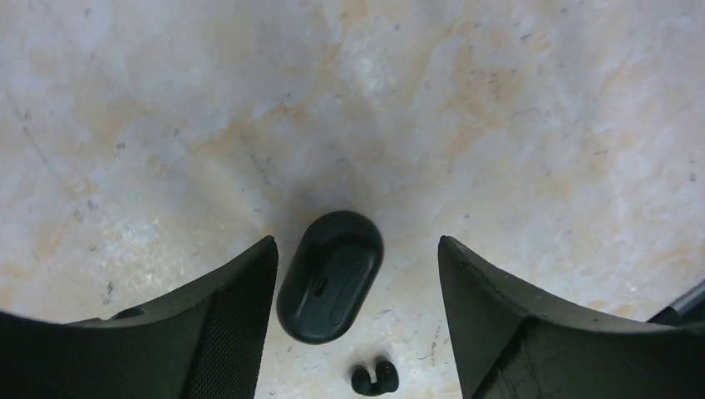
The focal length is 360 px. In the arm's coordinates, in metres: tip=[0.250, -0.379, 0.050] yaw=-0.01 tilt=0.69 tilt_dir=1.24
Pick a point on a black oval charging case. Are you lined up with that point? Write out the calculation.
Black oval charging case: pixel (336, 262)
Where the gripper would land if lowered vertically: (351, 237)
Error right in the image ≈ -0.007 m
Error up in the image ≈ -0.011 m
Image right, in the arm's axes = (cos(yaw), sin(yaw)) = (cos(-0.01), sin(-0.01)) = (1.000, -0.010)
Image up, in the arm's axes = (-sin(yaw), cos(yaw)) = (0.010, 1.000)
Move = error right × image right + error up × image up = -0.007 × (1.000, -0.010) + (-0.011) × (0.010, 1.000) = (-0.007, -0.011) m
Target = tip + move = (0.250, -0.379) + (-0.007, -0.011) = (0.243, -0.390) m
Distance to move = √((-0.007)² + (-0.011)²) = 0.013 m
Lined up (within 0.02 m)? 0.013 < 0.02, so yes
